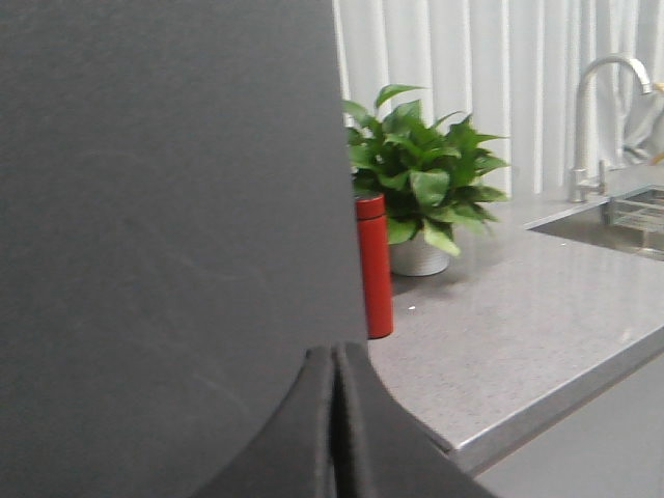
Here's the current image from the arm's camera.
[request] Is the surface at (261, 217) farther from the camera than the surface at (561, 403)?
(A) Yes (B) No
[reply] B
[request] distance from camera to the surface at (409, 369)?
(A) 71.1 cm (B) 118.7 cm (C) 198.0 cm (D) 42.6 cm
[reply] A
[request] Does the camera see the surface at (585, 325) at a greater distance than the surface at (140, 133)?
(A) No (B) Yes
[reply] B
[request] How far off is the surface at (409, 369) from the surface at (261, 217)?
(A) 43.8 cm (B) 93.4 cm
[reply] A
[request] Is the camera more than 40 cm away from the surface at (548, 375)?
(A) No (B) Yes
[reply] B
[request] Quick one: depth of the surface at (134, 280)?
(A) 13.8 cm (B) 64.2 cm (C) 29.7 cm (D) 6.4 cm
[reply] C
